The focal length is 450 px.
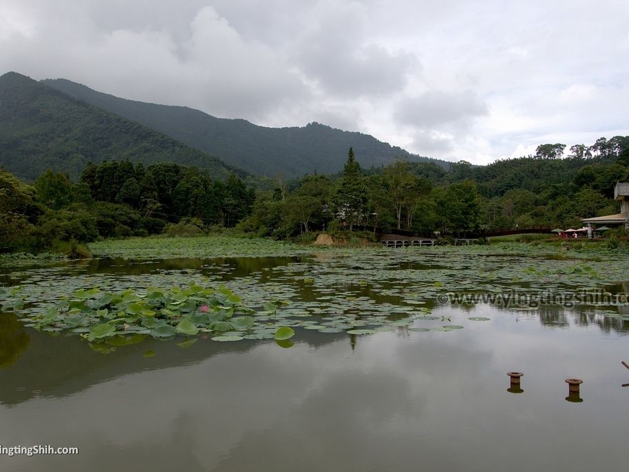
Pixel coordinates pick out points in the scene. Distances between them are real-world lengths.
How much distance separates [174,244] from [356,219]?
15.4 m

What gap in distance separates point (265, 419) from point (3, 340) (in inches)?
182

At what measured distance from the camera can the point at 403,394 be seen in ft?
13.6

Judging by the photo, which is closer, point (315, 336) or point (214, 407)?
point (214, 407)

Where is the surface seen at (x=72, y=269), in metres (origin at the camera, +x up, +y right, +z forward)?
(-1.24, -8.94, 16.38)

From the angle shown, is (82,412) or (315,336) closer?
(82,412)

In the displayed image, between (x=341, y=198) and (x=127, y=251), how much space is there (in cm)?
1757

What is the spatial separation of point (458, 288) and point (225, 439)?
27.1 feet

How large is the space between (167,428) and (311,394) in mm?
1306

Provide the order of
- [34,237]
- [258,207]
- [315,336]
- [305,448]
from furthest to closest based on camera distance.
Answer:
[258,207]
[34,237]
[315,336]
[305,448]

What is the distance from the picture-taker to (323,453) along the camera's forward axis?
10.2ft

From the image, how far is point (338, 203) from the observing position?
127 ft

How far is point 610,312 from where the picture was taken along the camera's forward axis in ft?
25.0

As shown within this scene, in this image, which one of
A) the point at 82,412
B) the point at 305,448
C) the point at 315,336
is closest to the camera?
the point at 305,448

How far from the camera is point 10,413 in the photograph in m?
3.74

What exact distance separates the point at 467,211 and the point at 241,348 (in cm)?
4564

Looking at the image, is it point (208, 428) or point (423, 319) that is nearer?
point (208, 428)

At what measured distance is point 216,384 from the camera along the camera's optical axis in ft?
14.4

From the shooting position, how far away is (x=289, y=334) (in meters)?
5.80

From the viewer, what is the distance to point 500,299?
911cm

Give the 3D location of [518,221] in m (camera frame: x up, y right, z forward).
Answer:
(1.79, 24.68, 55.16)

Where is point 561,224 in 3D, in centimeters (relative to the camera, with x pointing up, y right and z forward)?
(112, 2437, 4499)

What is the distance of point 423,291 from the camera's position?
32.6 feet
